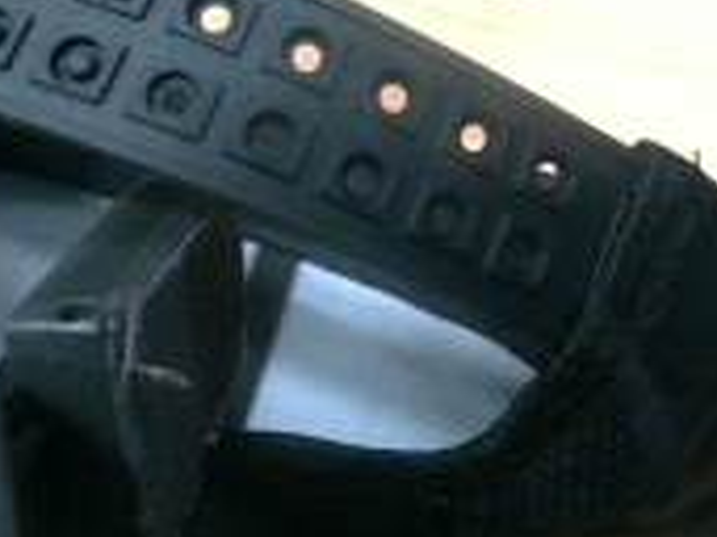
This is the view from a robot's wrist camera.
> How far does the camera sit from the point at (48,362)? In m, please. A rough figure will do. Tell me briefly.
Looks like 0.07 meters.
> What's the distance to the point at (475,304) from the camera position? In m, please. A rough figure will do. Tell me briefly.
The camera is 0.09 meters from the point at (475,304).
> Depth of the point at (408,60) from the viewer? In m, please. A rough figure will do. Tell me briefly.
Maybe 0.09 meters.
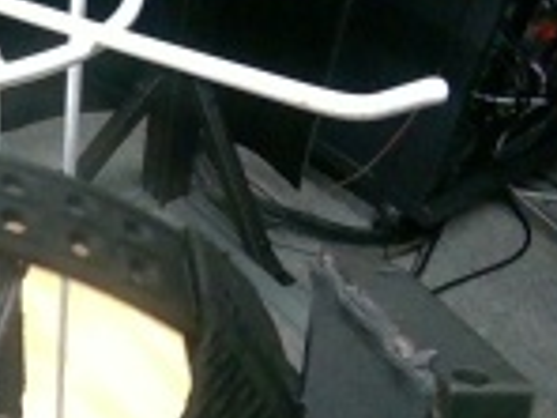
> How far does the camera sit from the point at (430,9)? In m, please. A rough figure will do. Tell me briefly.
Looks like 1.58 meters.
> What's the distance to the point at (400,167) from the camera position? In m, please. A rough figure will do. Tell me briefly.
The camera is 1.78 meters from the point at (400,167).
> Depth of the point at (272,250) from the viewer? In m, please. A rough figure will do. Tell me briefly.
Maybe 1.67 meters.
